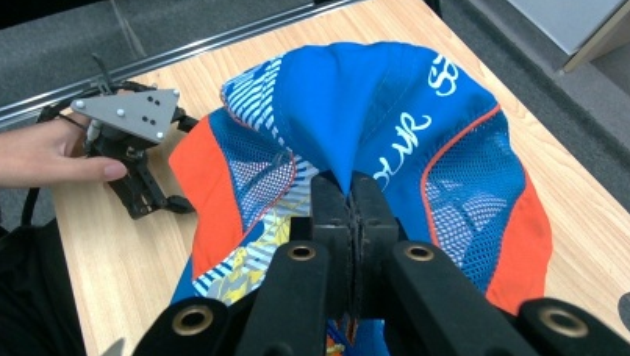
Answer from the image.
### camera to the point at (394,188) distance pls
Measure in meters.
0.14

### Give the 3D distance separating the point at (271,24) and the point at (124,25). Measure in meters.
0.61

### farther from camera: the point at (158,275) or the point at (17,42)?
point at (17,42)

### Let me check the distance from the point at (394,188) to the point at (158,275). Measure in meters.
0.31

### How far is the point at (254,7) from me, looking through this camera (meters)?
1.41

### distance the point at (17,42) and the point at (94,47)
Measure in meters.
0.28

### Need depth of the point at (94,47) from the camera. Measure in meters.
1.28

